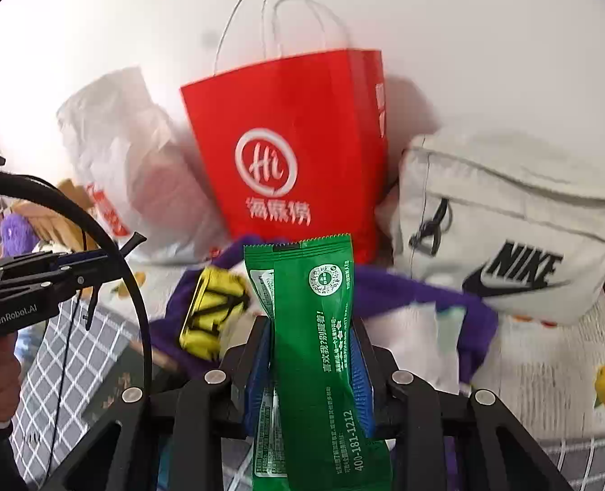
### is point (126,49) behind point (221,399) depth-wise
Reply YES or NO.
YES

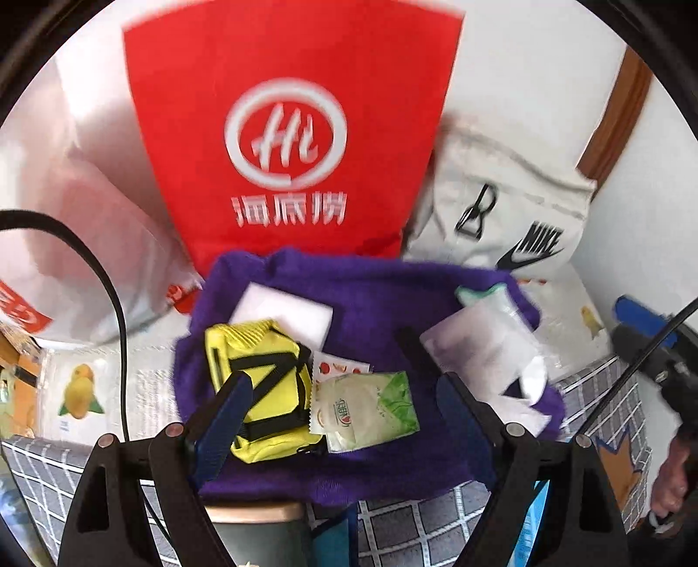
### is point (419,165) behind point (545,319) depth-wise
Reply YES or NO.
NO

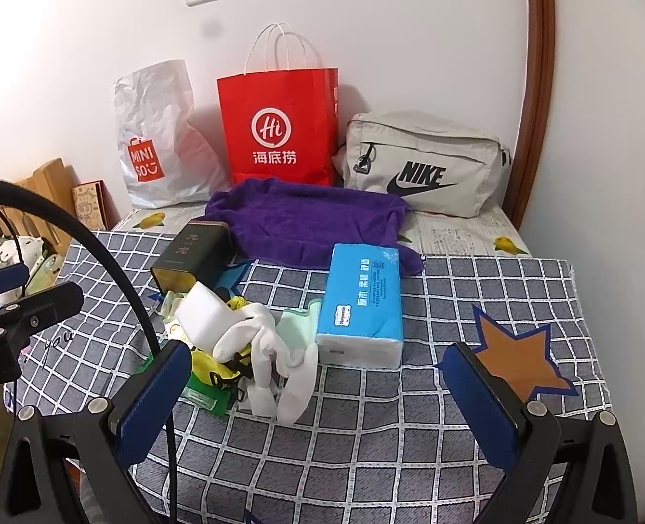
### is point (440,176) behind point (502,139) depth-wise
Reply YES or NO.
NO

